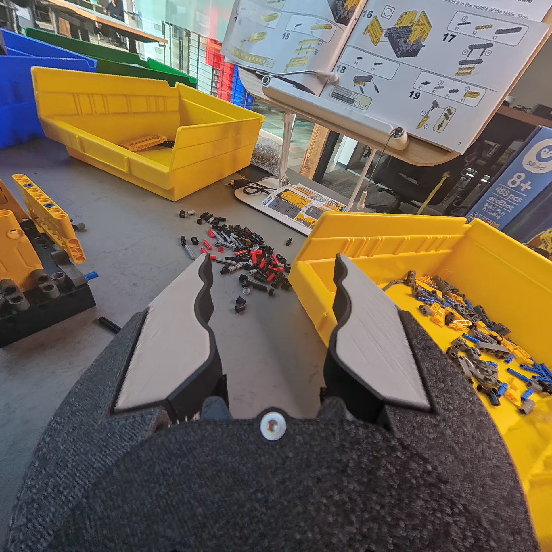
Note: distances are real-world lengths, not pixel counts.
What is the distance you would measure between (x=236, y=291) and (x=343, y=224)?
0.13 meters

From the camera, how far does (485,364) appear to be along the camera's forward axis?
0.24 meters

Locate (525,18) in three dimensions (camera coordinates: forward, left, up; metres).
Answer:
(0.231, -0.248, 0.256)

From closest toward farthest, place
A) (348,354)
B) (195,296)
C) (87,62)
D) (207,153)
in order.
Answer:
(348,354) → (195,296) → (207,153) → (87,62)

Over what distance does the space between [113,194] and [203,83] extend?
558.6 cm

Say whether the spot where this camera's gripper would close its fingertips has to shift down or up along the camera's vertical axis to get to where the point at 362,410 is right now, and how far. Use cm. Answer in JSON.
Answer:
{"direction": "down", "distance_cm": 5.3}

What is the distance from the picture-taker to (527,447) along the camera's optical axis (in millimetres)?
165

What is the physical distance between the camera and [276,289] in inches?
10.45

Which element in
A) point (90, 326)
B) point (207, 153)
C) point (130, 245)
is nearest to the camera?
point (90, 326)

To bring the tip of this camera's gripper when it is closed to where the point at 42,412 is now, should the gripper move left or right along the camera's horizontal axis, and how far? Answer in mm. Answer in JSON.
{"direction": "left", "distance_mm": 137}

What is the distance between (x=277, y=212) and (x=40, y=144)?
38.2cm

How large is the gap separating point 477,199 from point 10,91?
72.6 centimetres

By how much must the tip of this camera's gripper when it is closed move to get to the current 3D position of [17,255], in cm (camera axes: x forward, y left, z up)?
(-0.7, 16.2, -0.1)

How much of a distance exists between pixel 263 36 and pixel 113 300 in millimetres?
391

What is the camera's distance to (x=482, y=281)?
1.065 ft

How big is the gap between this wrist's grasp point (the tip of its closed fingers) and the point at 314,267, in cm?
9.4

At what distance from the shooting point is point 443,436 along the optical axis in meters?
0.05

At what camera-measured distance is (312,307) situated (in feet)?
0.69

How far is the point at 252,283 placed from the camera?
25.7cm

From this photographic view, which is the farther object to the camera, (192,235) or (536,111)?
(536,111)

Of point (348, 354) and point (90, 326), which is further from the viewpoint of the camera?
point (90, 326)

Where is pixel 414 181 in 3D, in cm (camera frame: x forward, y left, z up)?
(208.8, -125.0, 84.9)

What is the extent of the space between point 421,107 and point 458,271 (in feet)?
0.76

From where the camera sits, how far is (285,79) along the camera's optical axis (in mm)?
305

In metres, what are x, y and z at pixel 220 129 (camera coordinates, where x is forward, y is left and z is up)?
(0.350, 0.083, 0.222)

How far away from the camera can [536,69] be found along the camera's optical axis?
2.40 meters

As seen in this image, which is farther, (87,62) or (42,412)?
(87,62)
